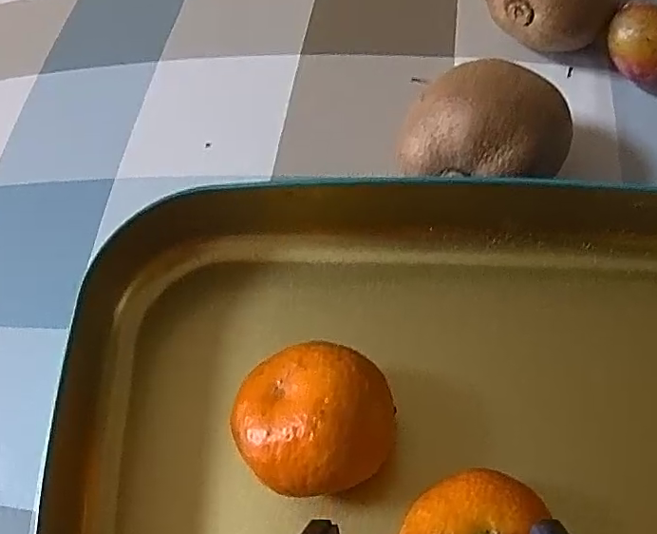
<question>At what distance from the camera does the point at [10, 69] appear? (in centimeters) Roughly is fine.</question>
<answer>32 centimeters</answer>
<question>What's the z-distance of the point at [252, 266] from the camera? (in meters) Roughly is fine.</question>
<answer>0.24 meters</answer>
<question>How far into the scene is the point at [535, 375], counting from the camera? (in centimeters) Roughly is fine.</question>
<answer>21 centimeters</answer>
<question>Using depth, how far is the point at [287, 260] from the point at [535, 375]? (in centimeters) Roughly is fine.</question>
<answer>9 centimeters</answer>
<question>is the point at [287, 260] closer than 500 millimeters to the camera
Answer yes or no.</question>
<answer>yes</answer>
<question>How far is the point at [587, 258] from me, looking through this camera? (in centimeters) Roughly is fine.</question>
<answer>23 centimeters</answer>
